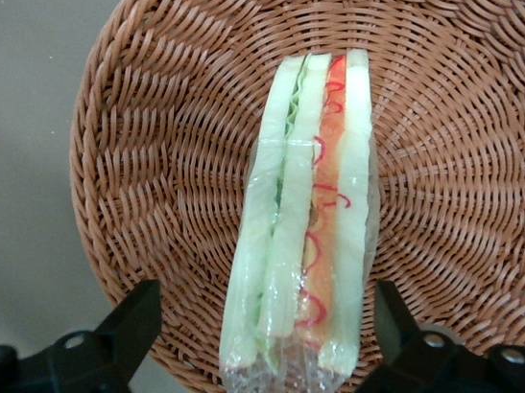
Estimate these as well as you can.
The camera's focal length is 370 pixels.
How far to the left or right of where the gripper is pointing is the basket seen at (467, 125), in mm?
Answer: 108 to the right
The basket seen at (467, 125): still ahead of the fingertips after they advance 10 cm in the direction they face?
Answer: no
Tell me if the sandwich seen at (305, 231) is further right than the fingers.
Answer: yes
